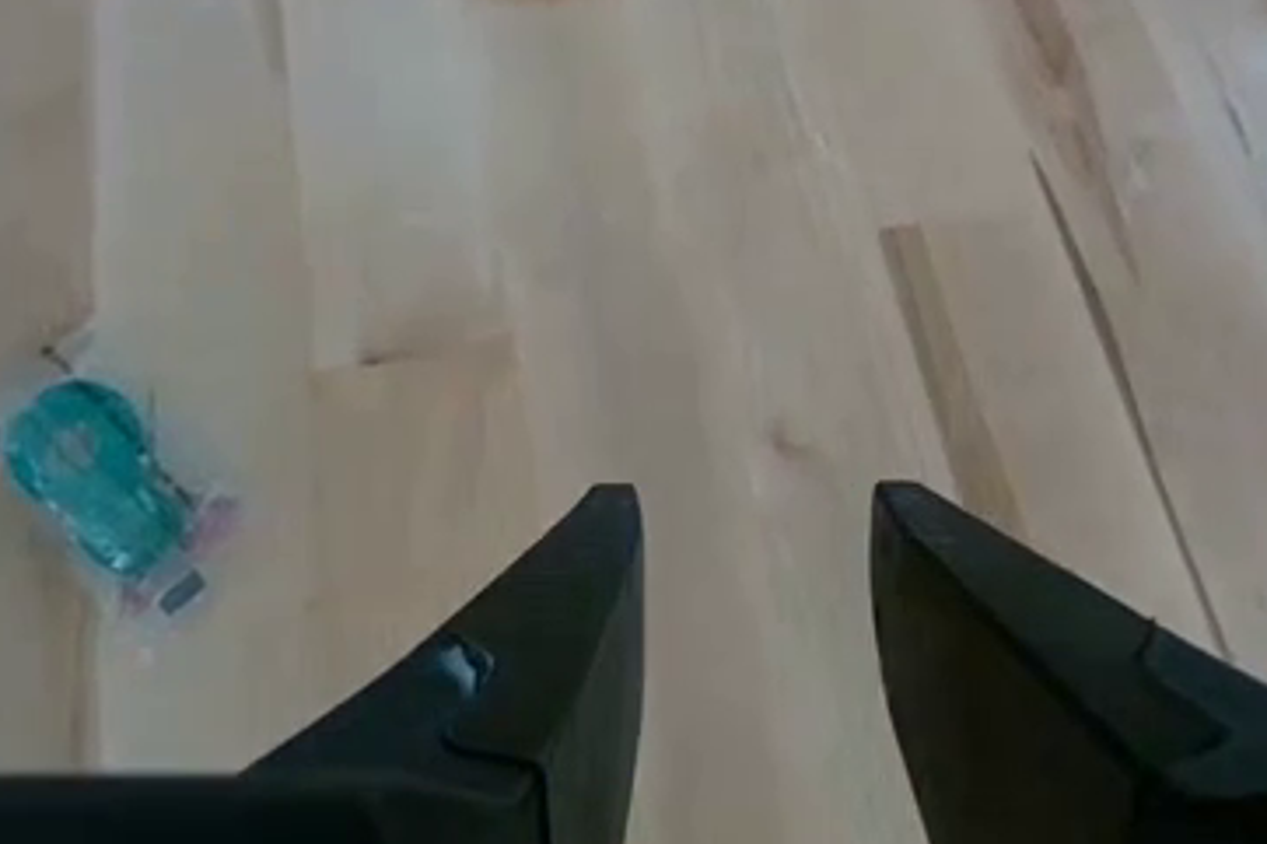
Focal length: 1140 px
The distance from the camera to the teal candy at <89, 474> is 22 centimetres.
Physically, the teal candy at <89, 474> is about 4 centimetres in length.
